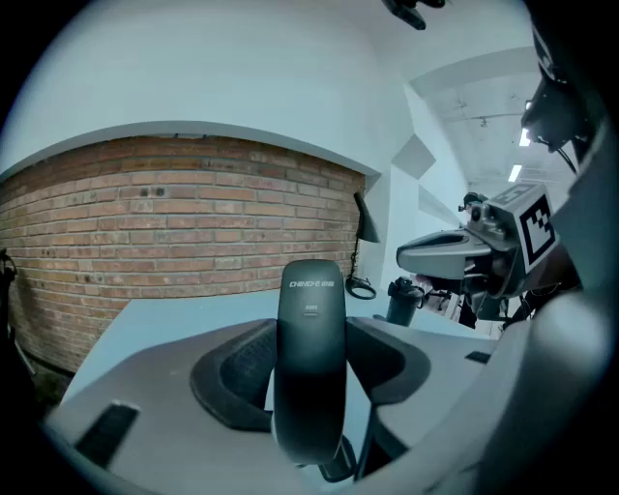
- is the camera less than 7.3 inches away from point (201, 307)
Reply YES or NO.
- NO
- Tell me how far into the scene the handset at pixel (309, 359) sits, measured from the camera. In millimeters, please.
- 80 millimeters
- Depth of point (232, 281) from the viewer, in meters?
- 0.593 meters
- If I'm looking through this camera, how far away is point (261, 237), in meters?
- 0.630 meters
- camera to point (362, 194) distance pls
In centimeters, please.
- 89.4 centimeters
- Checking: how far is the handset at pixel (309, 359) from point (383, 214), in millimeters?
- 872 millimeters
